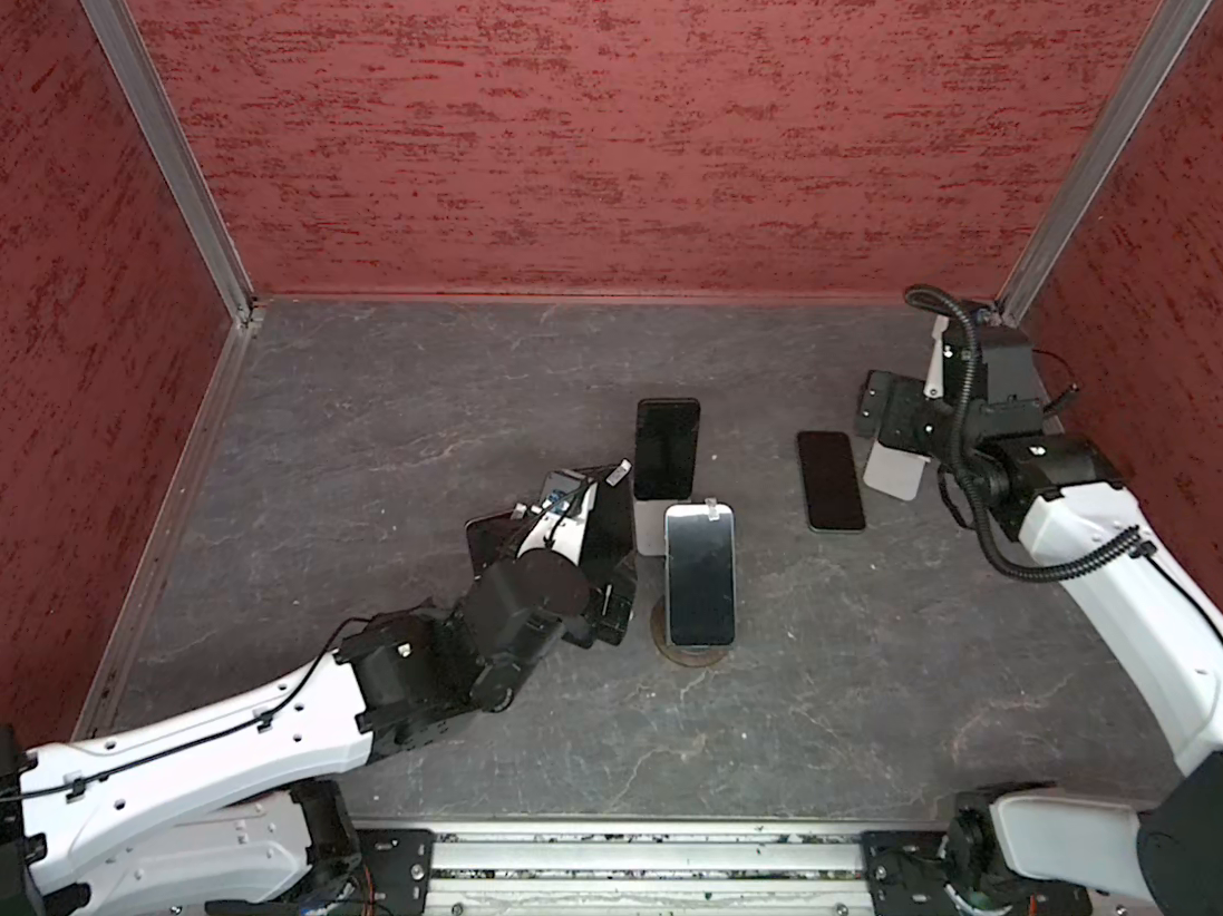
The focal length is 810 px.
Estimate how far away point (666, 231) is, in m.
1.161
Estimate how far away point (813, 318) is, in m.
1.223
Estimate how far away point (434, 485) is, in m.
1.032
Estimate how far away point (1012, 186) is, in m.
1.112
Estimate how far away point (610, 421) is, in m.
1.106
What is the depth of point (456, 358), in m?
1.169
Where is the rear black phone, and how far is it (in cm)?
(667, 444), 109.4 cm
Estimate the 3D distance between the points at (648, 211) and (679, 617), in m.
0.560
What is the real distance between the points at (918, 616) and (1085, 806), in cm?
35.6
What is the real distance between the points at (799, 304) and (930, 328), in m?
0.195
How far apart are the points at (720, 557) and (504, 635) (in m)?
0.372
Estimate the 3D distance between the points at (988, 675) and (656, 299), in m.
0.678
